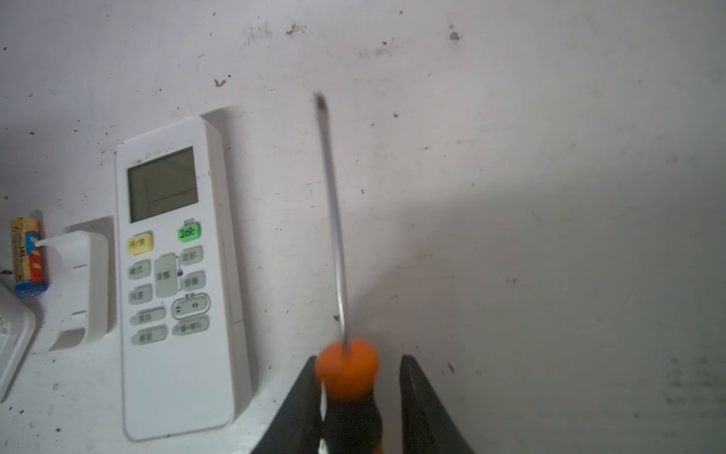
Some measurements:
- Of the gripper's left or right sides in the wrist camera view, which one has the white remote at 187,390?
A. right
B. left
- B. left
- If a robot used the white remote at 187,390's position as its estimate of where the screwdriver at 346,364 is, which way would that estimate be off in the image, right or left?
A. right
B. left
- B. left
